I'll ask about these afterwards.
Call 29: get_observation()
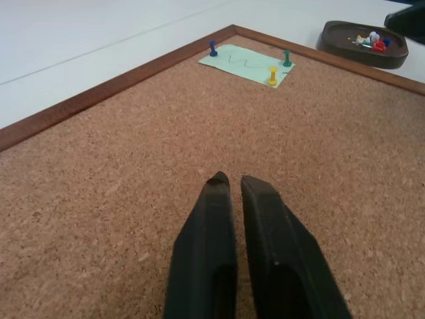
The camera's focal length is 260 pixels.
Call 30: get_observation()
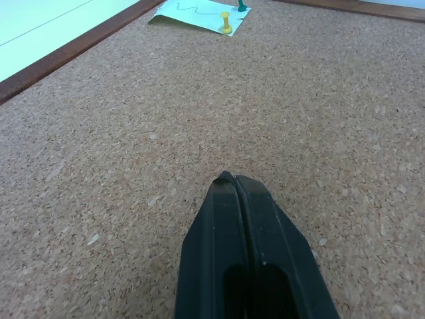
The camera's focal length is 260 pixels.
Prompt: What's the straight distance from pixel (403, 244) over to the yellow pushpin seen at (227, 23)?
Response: Around 17.0 cm

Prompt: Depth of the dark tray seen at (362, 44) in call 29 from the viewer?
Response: Around 27.1 cm

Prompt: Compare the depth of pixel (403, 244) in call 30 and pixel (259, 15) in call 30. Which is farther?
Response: Pixel (259, 15) in call 30

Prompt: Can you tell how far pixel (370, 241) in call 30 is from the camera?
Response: Around 9.1 cm

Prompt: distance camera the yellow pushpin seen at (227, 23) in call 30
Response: Around 18.7 cm

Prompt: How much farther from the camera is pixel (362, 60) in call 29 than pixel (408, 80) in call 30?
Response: 12.0 cm

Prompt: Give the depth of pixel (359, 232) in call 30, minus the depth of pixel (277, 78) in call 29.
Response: -12.6 cm

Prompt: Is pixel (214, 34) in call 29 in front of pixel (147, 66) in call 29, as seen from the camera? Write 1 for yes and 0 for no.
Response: 0

